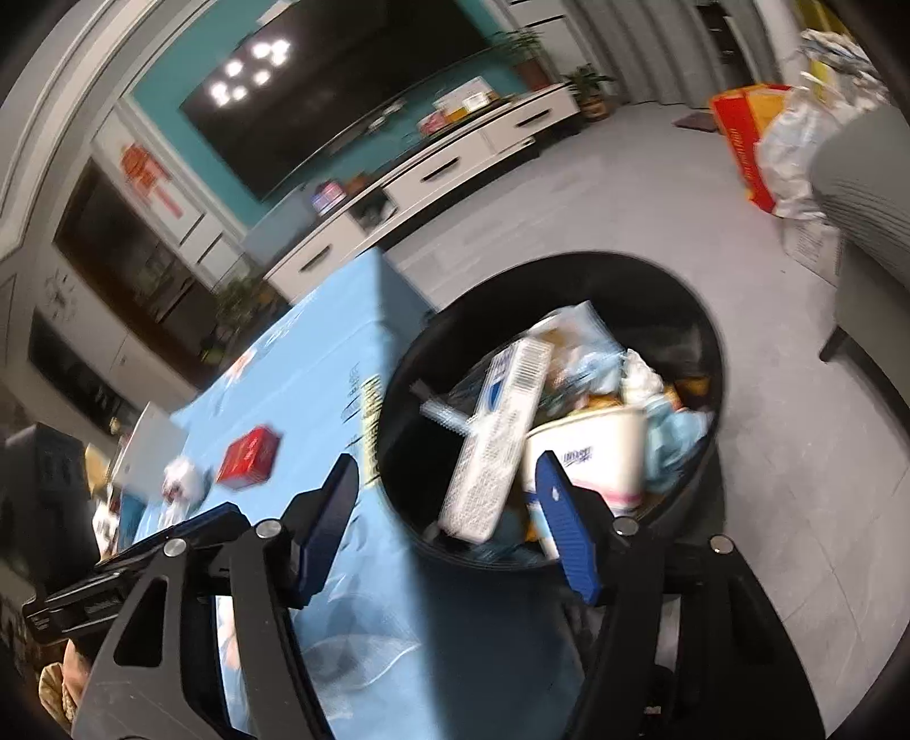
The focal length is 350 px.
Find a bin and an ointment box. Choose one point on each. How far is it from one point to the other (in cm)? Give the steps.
Bin: at (711, 353), depth ≈ 14.3 cm
Ointment box: at (498, 442), depth ≈ 20.9 cm
Offset across the image ≈ 11.7 cm
Depth offset = 20.9 - 14.3 = 6.6 cm
Straight-line distance = √(offset across the image² + depth offset²) = √(11.7² + 6.6²) = 13.4 cm
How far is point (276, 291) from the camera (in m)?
1.887
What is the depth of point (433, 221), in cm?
179.3
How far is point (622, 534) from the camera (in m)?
0.069
